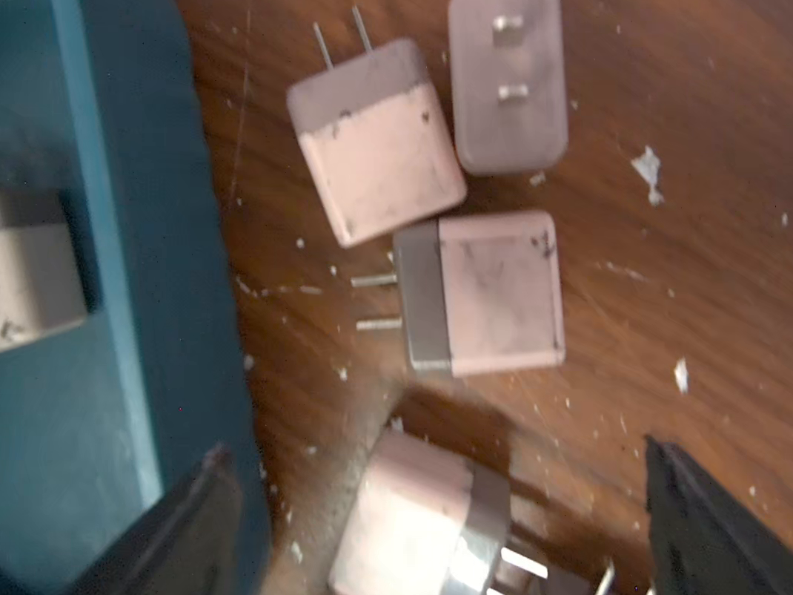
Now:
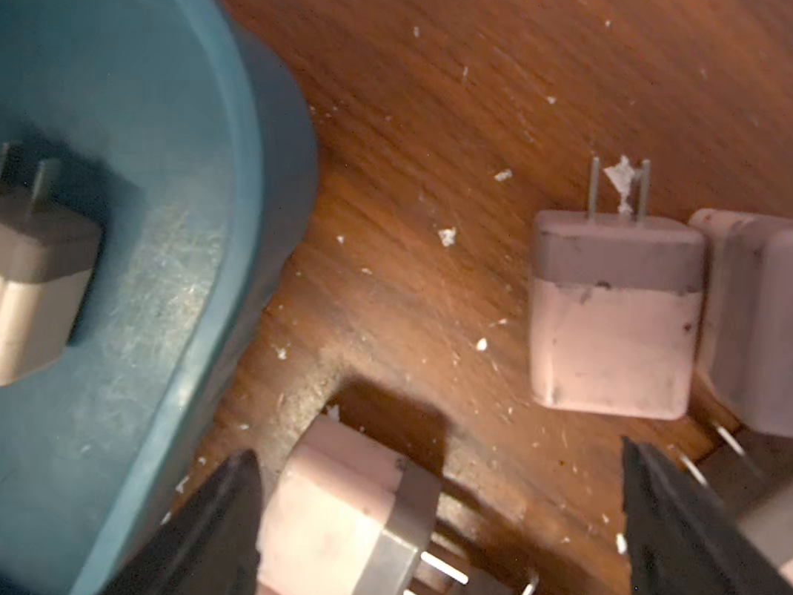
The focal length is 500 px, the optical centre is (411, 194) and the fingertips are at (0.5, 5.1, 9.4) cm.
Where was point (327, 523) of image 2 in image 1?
[407, 529]
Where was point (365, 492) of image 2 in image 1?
[442, 494]
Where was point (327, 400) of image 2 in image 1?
[391, 414]
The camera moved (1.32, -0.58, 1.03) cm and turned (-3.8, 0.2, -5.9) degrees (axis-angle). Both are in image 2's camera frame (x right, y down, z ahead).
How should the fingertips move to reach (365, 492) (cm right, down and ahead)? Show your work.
Same point in image 1: (442, 494)
Lens distortion: small
Without the rotation = (442, 494) rotated by (3.8, -0.2, 5.9) degrees = (411, 452)
Shift in x = 411 - 365 = 46 px
Pixels from centre = 411 - 411 = 0 px
Depth = (focal length · move right - pixels from centre · move ahead) / shift = (500 · 1.32 - 0 · 1.03) / 46 = (660 - 0) / 46 = 660 / 46 = 14.3 cm
Right of the camera ≈ -1.3 cm
Down from the camera ≈ 8.0 cm
From the fingertips = (right, down, depth) - fingertips = (-1.3, 8.0, 14.3) - (0.5, 5.1, 9.4) = (-1.8, 2.9, 4.9) cm
If I closed now, would that point be between the fingertips? no
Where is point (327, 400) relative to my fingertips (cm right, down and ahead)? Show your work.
Same point in image 1: (391, 414)
Lens distortion: small
Without the rotation = (391, 414) rotated by (3.8, -0.2, 5.9) degrees = (370, 372)
Shift in x = 370 - 327 = 43 px
Pixels from centre = 370 - 411 = -41 px
Depth = (focal length · move right - pixels from centre · move ahead) / shift = (500 · 1.32 - (-41) · 1.03) / 43 = (660 - (-42.23)) / 43 = 702.23 / 43 = 16.3 cm
Right of the camera ≈ -2.7 cm
Down from the camera ≈ 6.3 cm
From the fingertips = (right, down, depth) - fingertips = (-2.7, 6.3, 16.3) - (0.5, 5.1, 9.4) = (-3.2, 1.2, 6.9) cm
If I closed now, would that point be between the fingertips? no
